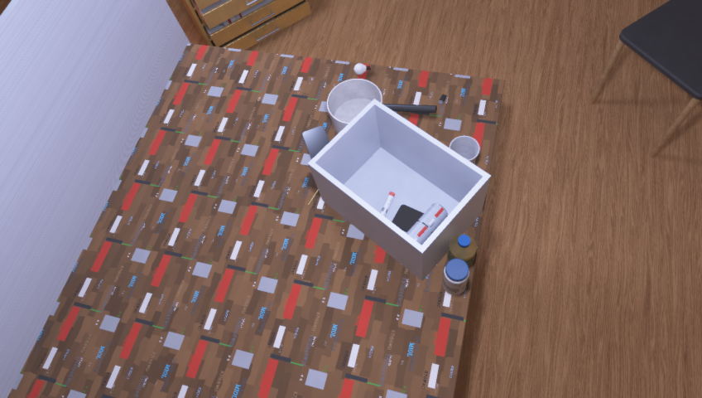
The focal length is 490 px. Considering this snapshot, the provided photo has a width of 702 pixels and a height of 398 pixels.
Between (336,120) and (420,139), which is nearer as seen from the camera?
(420,139)

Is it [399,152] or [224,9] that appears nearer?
[399,152]

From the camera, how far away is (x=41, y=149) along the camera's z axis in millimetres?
1303

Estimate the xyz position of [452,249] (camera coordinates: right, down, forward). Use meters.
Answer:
(0.256, 0.129, 1.251)

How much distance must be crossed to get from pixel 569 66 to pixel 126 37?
2118 millimetres

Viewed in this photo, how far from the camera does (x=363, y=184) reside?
1.480 meters

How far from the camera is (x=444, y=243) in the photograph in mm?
1260

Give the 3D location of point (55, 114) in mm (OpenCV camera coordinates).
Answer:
(-791, -227, 1326)

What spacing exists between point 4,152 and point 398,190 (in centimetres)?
101.8

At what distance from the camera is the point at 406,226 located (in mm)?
1393

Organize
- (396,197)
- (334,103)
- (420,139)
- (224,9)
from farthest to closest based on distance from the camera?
1. (224,9)
2. (334,103)
3. (396,197)
4. (420,139)

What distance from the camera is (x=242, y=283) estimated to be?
139.2 cm

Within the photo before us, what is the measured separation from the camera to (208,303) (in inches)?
54.34

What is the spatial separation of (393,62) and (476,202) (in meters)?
1.669

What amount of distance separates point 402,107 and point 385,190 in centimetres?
25.0

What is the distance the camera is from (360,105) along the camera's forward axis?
1.609 m

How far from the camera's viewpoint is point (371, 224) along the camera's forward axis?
1273 millimetres
